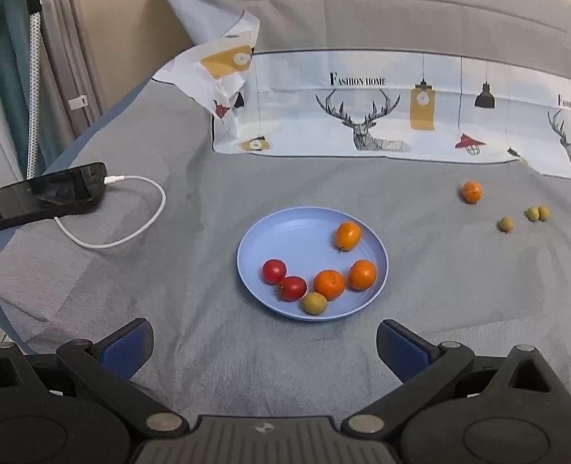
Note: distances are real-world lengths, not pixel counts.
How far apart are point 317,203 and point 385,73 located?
1.231 feet

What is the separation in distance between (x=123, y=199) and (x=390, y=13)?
0.655 m

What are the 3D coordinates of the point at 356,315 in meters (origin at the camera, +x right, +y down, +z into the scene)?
(0.085, 0.100, 0.397)

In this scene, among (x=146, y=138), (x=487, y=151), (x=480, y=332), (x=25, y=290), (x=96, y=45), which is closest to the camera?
(x=25, y=290)

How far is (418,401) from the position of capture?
0.217 ft

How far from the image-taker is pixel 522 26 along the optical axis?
0.566m

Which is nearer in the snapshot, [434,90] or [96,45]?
[434,90]

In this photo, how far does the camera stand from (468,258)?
1.516ft

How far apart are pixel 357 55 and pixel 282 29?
17.1 centimetres

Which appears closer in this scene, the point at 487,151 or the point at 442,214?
the point at 442,214

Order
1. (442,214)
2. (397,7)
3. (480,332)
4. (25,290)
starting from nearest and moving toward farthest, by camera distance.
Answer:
(25,290) → (480,332) → (442,214) → (397,7)

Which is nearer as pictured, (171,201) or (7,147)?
(171,201)

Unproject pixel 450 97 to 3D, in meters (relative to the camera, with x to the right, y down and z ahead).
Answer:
(0.387, -0.313, 0.694)

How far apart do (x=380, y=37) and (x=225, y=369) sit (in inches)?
27.61

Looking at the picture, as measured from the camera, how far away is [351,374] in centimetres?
34.4

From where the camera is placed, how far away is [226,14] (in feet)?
2.029

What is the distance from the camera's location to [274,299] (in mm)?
413

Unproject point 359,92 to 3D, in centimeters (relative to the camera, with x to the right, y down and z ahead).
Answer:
(16.8, -31.3, 71.8)

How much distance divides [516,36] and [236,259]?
0.810 metres

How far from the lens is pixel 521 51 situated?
595 mm

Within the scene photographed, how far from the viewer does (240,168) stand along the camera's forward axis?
63.0 centimetres

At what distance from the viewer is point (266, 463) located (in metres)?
0.049

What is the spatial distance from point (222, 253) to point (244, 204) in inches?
4.51
